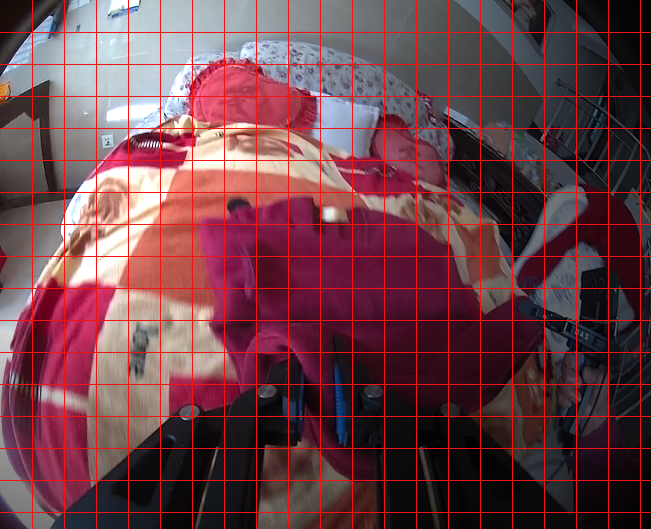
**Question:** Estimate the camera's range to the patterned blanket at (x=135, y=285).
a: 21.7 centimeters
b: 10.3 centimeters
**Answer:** a

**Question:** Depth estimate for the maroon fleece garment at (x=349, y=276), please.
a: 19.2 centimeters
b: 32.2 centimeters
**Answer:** b

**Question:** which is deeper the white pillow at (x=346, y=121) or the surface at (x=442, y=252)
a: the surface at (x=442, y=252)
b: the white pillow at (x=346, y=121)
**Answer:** b

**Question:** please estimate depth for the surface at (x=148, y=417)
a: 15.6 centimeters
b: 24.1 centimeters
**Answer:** a

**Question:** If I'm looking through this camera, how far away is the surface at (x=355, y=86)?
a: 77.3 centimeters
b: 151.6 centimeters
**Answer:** a

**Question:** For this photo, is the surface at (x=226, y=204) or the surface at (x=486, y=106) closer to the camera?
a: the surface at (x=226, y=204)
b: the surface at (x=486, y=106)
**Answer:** a

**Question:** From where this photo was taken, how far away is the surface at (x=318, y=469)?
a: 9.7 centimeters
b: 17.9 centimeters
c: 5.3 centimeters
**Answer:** b

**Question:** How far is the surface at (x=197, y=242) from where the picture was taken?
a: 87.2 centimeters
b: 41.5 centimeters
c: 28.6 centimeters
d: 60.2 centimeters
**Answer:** c

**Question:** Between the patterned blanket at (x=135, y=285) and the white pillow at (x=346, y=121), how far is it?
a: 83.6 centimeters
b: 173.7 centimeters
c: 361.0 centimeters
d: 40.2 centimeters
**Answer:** a

